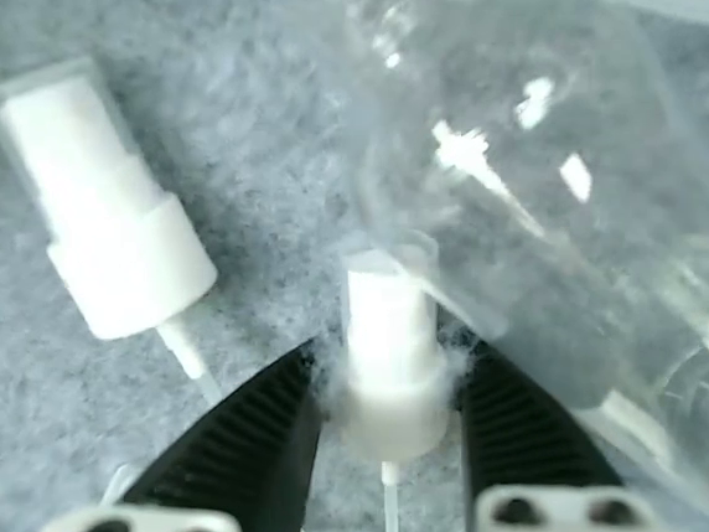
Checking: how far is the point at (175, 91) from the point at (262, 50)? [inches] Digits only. 0.7
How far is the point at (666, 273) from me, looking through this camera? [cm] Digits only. 10.9
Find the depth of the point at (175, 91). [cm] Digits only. 9.6
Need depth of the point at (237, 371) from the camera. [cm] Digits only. 12.7
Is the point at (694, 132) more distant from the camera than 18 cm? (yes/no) no
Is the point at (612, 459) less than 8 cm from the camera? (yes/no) no
